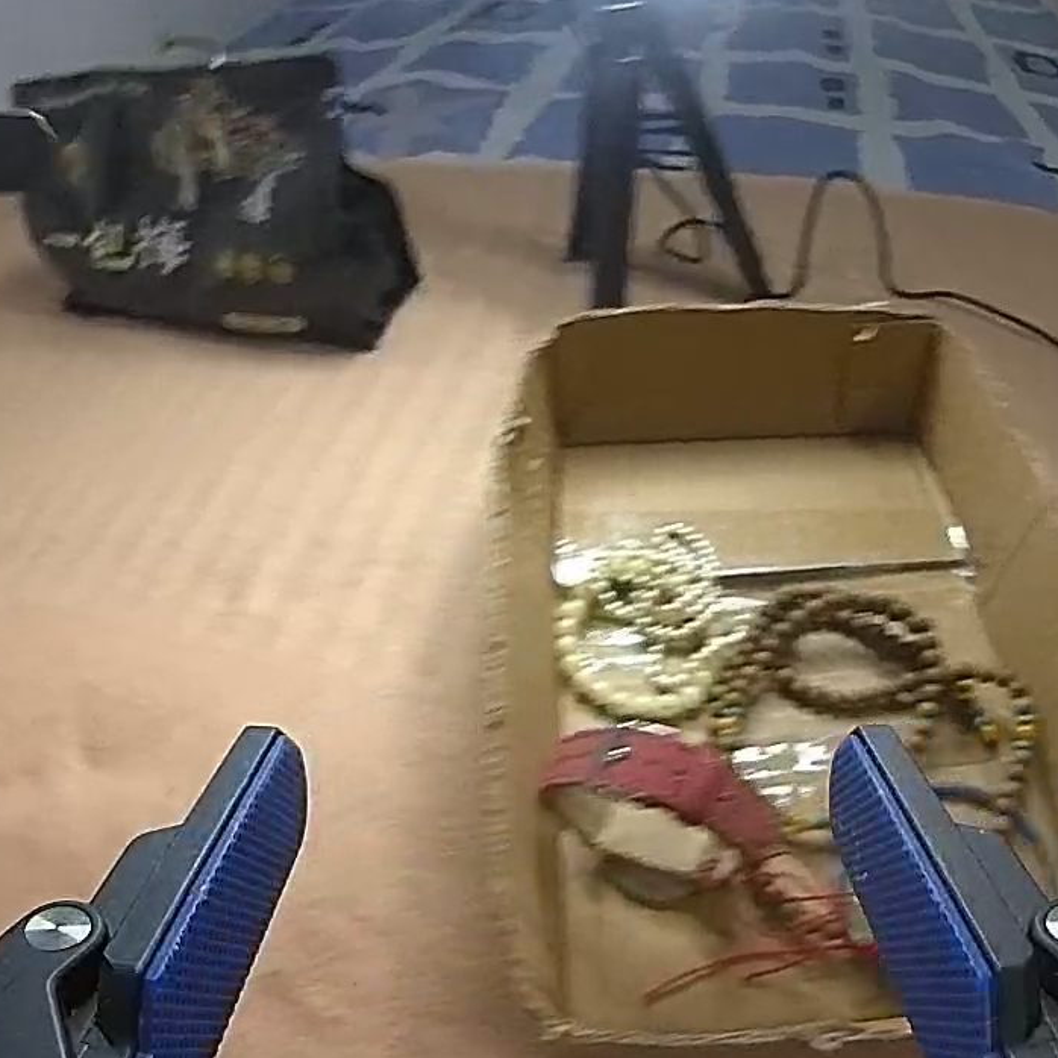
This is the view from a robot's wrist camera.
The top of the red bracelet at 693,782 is 7 cm above the bed.
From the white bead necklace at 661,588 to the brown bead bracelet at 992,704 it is 12 cm.
